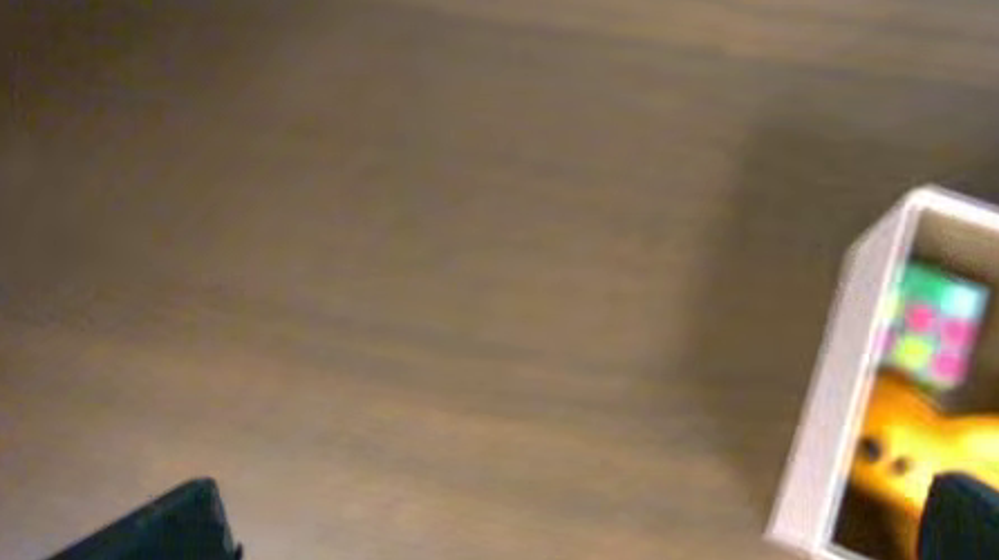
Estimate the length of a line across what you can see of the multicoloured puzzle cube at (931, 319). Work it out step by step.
Actual size ≈ 6.3 cm
Endpoints: (914, 380), (946, 272)
Size in the image = √((946 − 914)² + (380 − 272)²) = 113 px
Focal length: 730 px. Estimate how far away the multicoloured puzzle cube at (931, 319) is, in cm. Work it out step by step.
Depth = focal length × actual size ÷ size in the image = 730 × 6.3 ÷ 113 = 40.7 cm
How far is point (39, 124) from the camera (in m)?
0.507
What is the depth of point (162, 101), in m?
0.509
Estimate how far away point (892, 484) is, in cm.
36.0
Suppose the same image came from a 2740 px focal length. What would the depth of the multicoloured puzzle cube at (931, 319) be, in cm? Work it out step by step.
Depth = focal length × actual size ÷ size in the image = 2740 × 6.3 ÷ 113 = 152.8 cm
